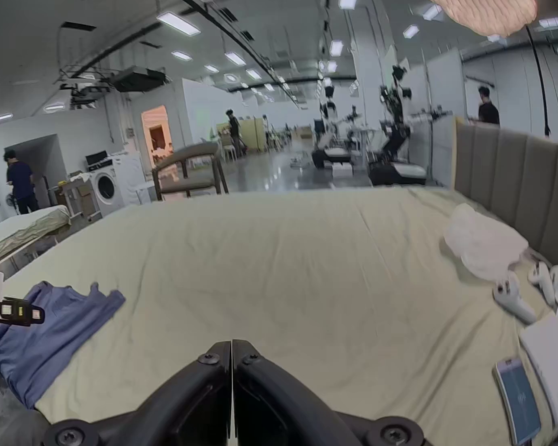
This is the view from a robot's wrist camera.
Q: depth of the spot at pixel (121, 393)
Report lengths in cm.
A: 21.6 centimetres
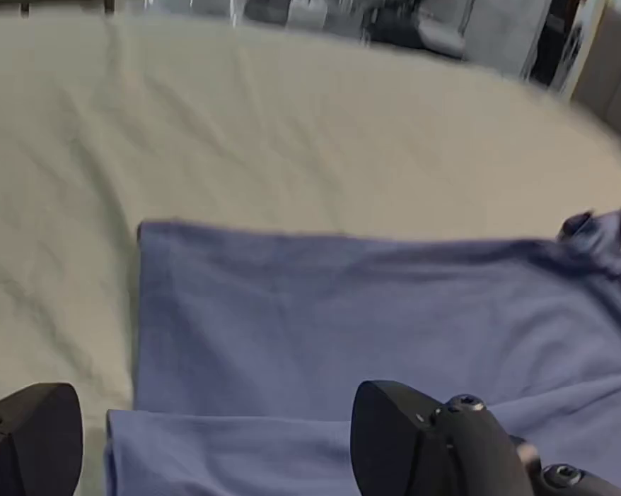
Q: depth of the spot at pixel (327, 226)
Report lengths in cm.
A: 34.7 centimetres
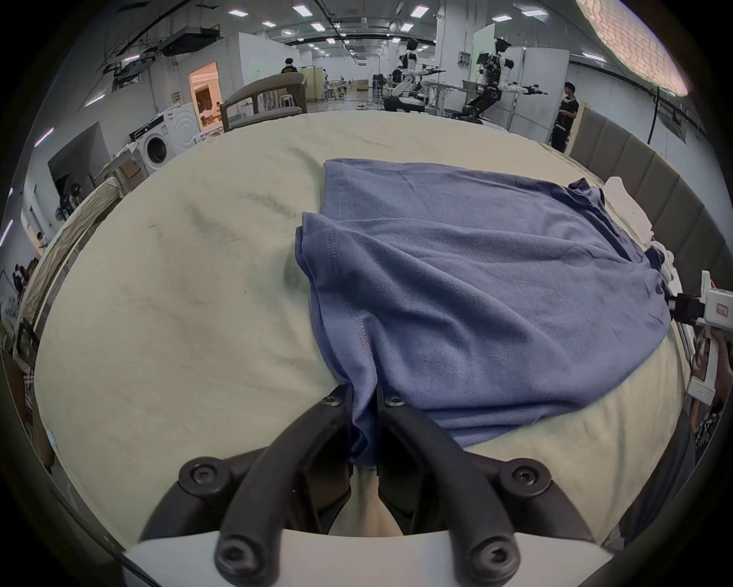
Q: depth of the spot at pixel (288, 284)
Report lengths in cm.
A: 14.3 centimetres
